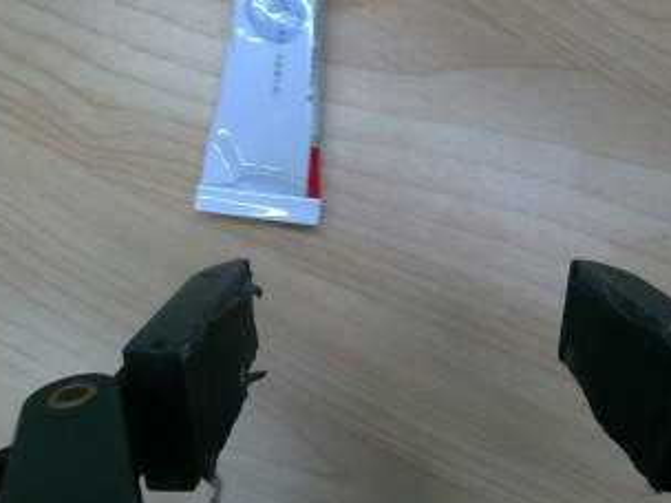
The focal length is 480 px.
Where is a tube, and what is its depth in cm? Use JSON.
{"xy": [272, 109], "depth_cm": 12.8}
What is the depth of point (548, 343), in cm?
13.8
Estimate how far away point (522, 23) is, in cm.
13.9
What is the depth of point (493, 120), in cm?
13.8
